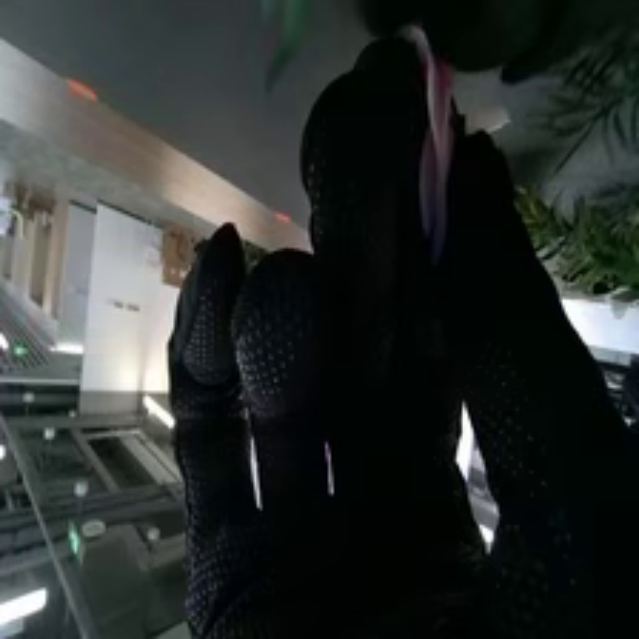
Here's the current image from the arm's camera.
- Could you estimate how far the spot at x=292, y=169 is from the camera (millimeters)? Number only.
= 194
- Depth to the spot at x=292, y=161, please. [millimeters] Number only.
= 186
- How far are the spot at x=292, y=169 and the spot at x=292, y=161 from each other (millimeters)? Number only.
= 8
